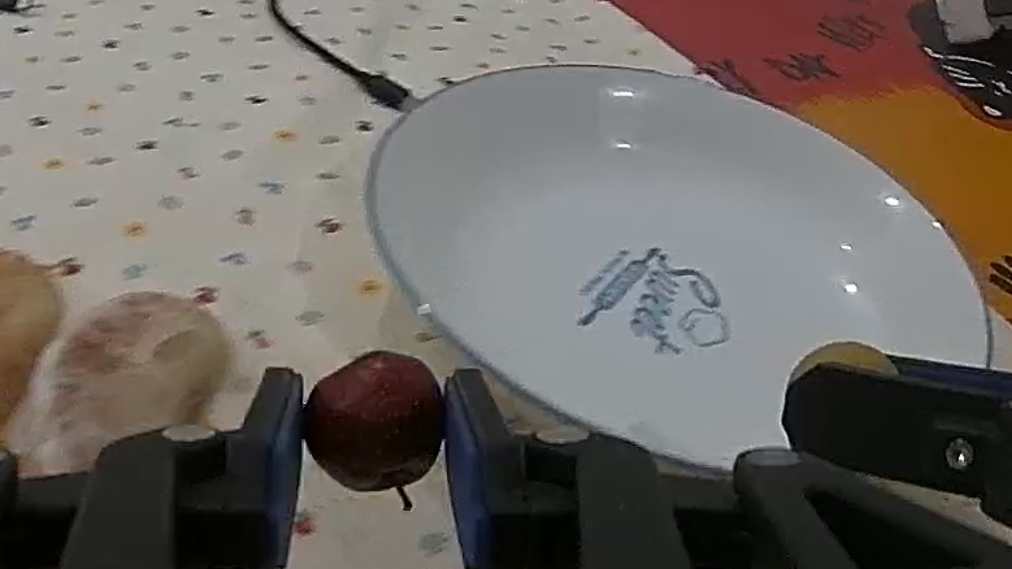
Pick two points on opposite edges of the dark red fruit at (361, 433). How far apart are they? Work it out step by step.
Actual size ≈ 2.1 cm
Opposite edges: (317, 460), (438, 387)
Size in pixels = √((438 − 317)² + (460 − 387)²) = 141 px
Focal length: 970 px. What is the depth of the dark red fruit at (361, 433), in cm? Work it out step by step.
Distance = focal length × actual size ÷ size in pixels = 970 × 2.1 ÷ 141 = 14.4 cm
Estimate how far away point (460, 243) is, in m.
0.311
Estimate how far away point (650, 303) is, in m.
0.309
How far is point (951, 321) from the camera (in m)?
0.273
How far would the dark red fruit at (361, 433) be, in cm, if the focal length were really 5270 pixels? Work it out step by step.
Distance = focal length × actual size ÷ size in pixels = 5270 × 2.1 ÷ 141 = 78.5 cm
